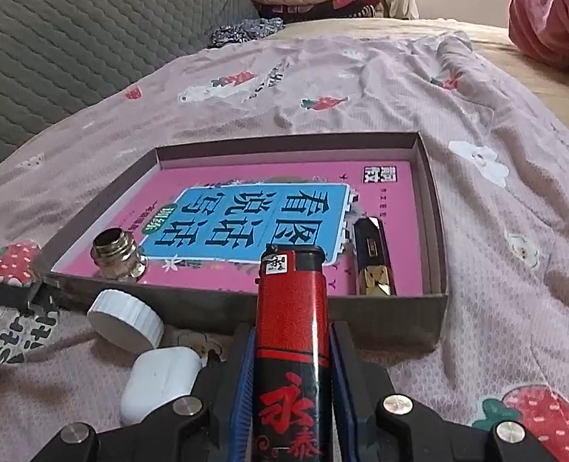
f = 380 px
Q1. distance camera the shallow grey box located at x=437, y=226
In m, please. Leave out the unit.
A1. 0.226

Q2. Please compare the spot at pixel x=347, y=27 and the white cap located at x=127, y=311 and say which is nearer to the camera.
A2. white cap located at x=127, y=311

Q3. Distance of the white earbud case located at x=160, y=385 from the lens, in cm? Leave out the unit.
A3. 18.1

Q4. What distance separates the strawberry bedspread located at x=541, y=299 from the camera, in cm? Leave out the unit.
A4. 20.5

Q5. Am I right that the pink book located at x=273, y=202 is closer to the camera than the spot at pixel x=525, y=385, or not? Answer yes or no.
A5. no

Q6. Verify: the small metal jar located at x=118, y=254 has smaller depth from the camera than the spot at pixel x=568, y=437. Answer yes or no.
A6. no

